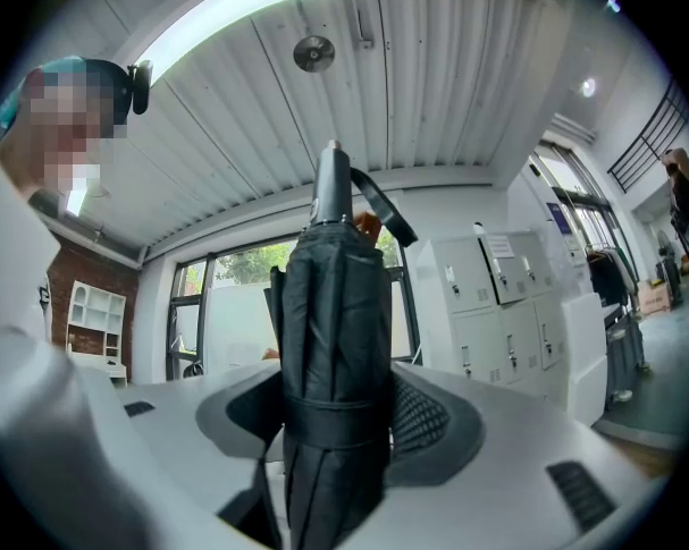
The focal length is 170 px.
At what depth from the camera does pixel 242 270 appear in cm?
201.4

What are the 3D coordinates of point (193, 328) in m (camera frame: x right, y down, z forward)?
(-2.179, 0.775, 1.917)

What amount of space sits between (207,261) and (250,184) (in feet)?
4.572

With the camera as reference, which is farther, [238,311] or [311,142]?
[238,311]

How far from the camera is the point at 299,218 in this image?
1.762 meters

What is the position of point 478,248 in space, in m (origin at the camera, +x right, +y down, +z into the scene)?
(0.816, -0.159, 0.889)

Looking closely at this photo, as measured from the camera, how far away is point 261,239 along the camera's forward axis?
206.2 centimetres

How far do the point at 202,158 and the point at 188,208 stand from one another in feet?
2.838

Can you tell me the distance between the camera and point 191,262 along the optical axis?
2254 mm

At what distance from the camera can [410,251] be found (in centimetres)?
141.6

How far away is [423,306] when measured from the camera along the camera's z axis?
1.219 metres

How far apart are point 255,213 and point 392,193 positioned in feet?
4.940

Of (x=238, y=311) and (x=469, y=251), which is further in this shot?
(x=238, y=311)

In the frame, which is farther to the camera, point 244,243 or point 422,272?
point 244,243

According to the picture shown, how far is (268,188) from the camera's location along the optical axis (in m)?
1.691

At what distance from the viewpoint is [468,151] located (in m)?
1.329

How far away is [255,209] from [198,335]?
5.954 feet

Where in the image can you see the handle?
[328, 189]
